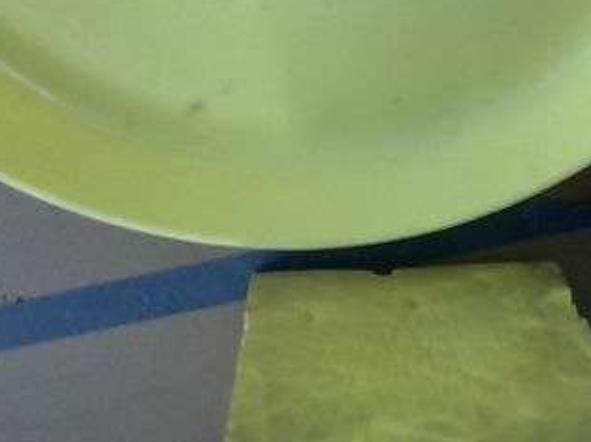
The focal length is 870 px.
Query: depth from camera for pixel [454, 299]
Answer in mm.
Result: 156 mm
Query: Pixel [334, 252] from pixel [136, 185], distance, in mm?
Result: 42 mm
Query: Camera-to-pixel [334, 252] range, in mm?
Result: 174 mm
